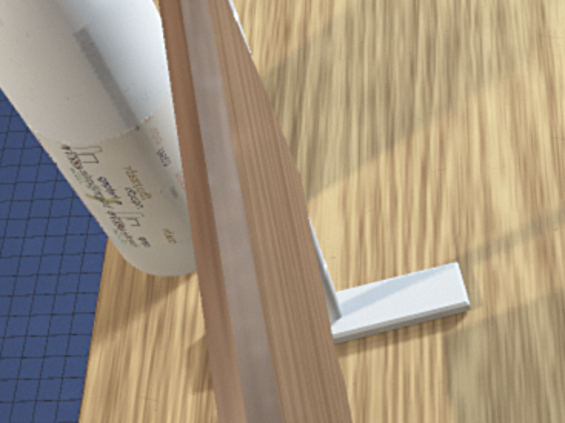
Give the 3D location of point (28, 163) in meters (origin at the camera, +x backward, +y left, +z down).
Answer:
(-1.806, 0.429, -0.081)

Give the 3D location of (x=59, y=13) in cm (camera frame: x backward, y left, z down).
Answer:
(-47.0, 9.8, -8.8)

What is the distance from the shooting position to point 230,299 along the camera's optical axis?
232 millimetres

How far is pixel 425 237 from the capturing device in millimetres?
651

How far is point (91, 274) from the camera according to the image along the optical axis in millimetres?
1670

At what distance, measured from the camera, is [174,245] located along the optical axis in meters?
0.640

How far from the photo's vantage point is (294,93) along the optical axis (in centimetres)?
72.8

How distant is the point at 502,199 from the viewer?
65.4 cm

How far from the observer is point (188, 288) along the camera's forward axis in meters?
0.667

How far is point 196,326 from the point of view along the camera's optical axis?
65.2cm

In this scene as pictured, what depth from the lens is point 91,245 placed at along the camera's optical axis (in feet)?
5.571
